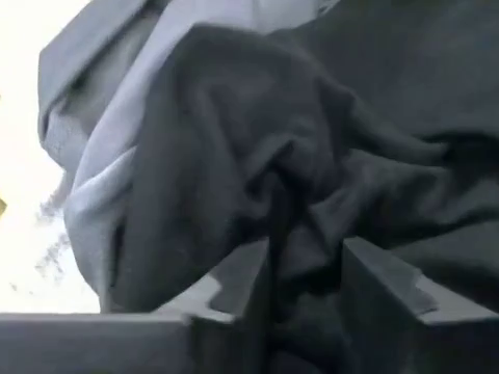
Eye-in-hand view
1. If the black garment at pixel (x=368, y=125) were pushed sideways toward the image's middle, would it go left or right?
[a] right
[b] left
[b] left
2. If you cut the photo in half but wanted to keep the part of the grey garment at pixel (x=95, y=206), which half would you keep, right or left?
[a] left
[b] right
[a] left
